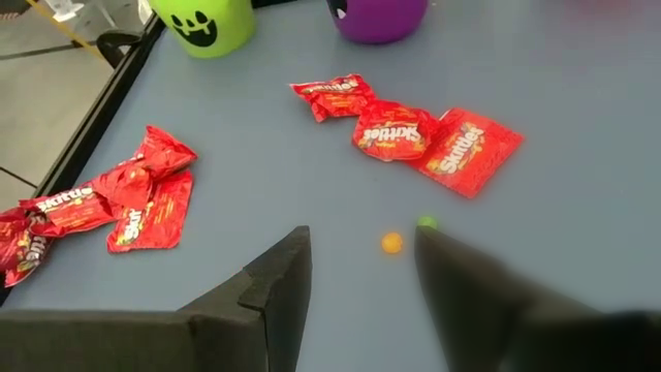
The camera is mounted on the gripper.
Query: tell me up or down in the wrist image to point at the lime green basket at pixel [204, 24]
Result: Up
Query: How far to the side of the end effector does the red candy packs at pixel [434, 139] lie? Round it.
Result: 8 cm to the right
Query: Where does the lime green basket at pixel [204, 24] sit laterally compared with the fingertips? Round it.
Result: 18 cm to the left
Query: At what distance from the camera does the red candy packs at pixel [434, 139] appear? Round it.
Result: 30 cm
